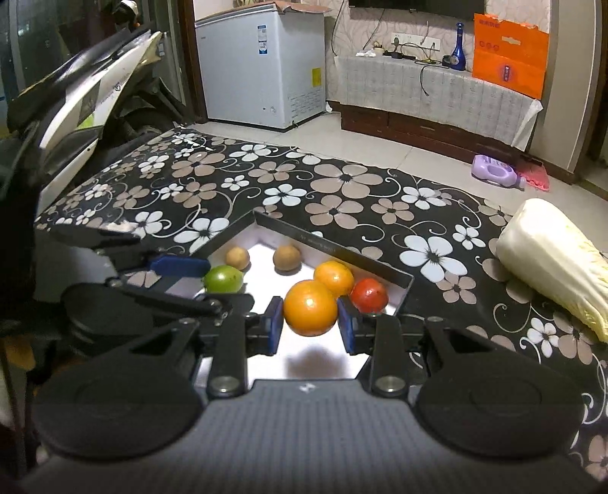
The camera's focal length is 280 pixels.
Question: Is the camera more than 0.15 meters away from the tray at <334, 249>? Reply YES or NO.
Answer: YES

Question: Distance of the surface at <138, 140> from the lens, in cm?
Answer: 103 centimeters or so.

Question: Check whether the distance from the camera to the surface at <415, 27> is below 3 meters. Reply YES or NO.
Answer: YES

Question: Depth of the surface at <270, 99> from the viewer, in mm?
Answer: Close to 1683 millimeters.

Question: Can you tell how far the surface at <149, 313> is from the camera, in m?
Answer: About 0.12 meters.

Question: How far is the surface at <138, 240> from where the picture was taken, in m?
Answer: Close to 0.19 meters.

